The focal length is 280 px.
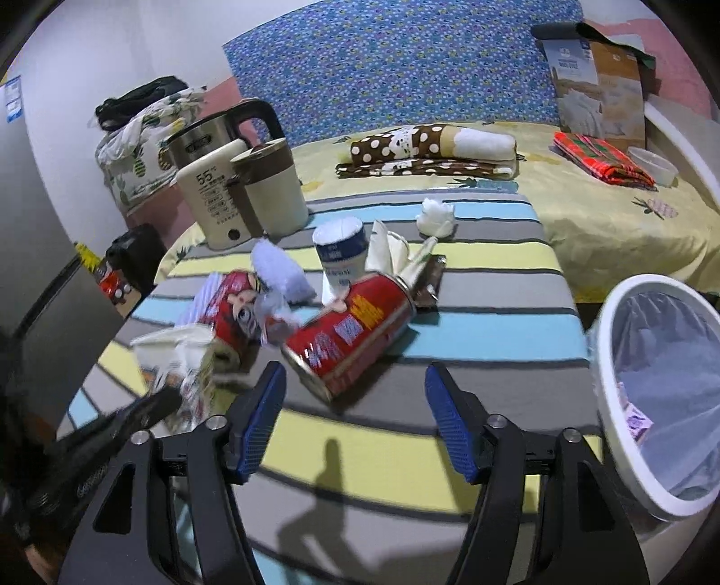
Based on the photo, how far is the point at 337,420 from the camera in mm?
169

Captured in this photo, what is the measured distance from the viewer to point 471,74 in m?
0.881

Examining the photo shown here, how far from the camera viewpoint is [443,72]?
36.03 inches

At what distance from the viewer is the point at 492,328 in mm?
189

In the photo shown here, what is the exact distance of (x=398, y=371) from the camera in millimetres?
187

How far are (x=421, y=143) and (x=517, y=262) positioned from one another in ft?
1.754

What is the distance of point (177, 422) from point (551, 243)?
59.5 cm

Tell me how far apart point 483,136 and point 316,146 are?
0.899 m

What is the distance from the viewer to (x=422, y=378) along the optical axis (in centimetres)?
17.7

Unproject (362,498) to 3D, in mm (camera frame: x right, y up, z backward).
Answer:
(6, -112, -126)

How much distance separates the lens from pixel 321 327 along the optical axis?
165 millimetres

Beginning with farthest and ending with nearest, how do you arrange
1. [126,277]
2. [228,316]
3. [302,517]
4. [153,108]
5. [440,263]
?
[126,277] → [153,108] → [440,263] → [228,316] → [302,517]

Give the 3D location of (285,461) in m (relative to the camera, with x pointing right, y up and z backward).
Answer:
(-0.042, -0.105, -0.153)

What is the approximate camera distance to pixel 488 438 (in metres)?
0.063

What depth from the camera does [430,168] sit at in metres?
0.640

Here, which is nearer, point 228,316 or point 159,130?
point 228,316

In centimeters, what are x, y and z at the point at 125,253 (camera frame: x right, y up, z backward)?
(-92.4, 18.8, -84.1)

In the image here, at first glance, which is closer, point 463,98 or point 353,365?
point 353,365

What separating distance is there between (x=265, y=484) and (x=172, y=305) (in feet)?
0.990

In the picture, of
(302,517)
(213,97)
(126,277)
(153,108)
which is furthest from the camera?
(213,97)

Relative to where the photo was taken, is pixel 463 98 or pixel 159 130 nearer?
pixel 159 130

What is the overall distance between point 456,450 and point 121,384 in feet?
1.186

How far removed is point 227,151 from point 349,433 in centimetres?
40.1
